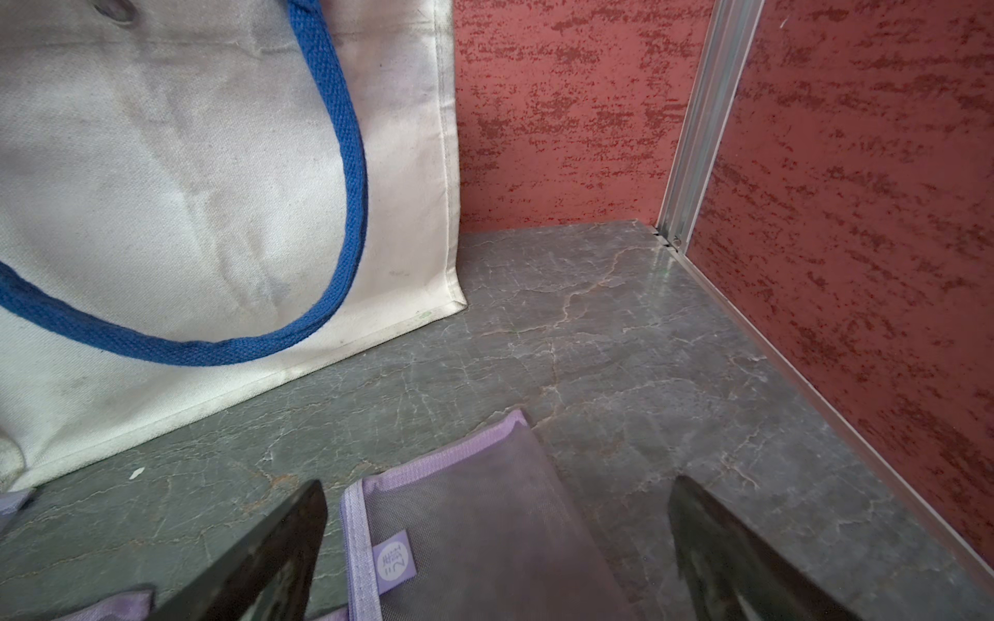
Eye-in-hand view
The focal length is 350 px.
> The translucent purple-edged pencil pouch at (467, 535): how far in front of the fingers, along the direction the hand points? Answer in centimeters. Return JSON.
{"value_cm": 5.1}
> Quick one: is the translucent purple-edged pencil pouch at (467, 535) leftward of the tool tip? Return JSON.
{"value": true}
